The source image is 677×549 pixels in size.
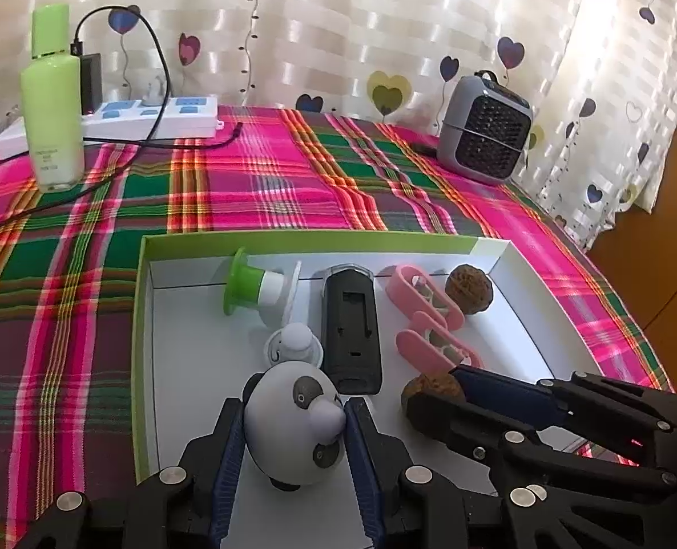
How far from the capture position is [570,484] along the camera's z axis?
0.241 ft

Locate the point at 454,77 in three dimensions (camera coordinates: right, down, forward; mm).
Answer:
(196, -325, 492)

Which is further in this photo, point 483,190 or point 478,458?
point 483,190

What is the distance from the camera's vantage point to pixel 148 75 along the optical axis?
0.380m

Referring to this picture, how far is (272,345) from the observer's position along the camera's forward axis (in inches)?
5.67

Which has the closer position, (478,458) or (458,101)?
(478,458)

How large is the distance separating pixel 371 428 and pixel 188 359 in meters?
0.089

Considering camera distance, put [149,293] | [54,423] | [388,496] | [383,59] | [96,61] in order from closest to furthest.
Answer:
1. [388,496]
2. [54,423]
3. [149,293]
4. [96,61]
5. [383,59]

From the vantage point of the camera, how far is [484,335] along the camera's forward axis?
20.7 centimetres

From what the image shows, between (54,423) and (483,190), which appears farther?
(483,190)

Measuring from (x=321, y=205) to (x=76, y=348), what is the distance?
193 millimetres

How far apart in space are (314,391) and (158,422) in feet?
0.213

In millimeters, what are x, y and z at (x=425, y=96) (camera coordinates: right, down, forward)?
(148, -292, 513)

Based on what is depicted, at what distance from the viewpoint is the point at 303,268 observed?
18.9 centimetres

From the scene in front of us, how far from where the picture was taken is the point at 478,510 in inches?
2.52

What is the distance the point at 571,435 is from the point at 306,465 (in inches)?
6.86

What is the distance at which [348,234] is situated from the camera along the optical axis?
18.5 cm

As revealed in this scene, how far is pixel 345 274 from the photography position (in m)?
0.178

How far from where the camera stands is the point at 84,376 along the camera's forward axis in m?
0.119

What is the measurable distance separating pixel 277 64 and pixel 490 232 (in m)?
0.346

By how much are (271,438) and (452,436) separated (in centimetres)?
6.3

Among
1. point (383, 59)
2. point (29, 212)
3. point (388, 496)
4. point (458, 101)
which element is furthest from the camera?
point (383, 59)

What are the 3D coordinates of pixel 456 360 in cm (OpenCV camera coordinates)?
(6.0, 4.1, 16.7)
